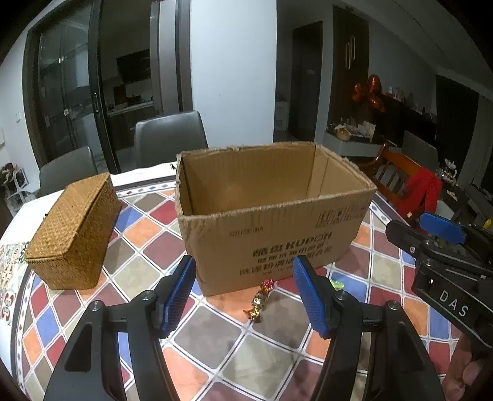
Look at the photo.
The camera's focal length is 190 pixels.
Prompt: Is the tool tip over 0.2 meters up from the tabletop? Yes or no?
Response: No.

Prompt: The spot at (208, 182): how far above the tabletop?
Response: 0.099 meters.

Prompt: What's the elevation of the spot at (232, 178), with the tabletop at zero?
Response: 0.100 meters.

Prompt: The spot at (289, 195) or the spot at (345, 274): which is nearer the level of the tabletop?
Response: The spot at (345, 274).

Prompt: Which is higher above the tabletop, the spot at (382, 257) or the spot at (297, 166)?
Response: The spot at (297, 166).

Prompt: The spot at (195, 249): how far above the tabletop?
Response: 0.113 meters.

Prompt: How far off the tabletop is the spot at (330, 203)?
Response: 0.142 meters.

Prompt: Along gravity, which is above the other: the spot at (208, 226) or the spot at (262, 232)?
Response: The spot at (208, 226).

